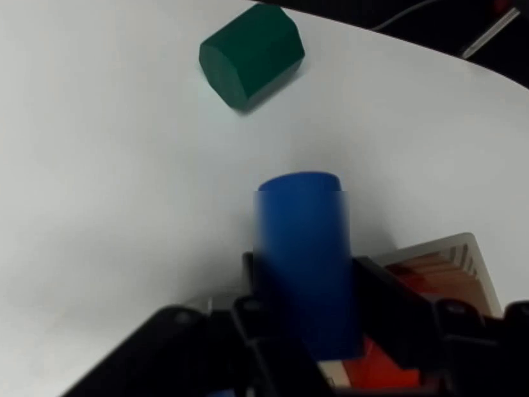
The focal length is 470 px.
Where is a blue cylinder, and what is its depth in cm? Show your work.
Location: (302, 250)
Edge pixels: (268, 272), (350, 262)
Size in the image = √((350 − 268)² + (272 − 262)²) = 83 px
Real size ≈ 2.7 cm
Distance = focal length × real size ÷ size in the image = 470 × 2.7 ÷ 83 = 15.3 cm
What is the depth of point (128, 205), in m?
0.25
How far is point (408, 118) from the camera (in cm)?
27.2
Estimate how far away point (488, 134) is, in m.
0.28
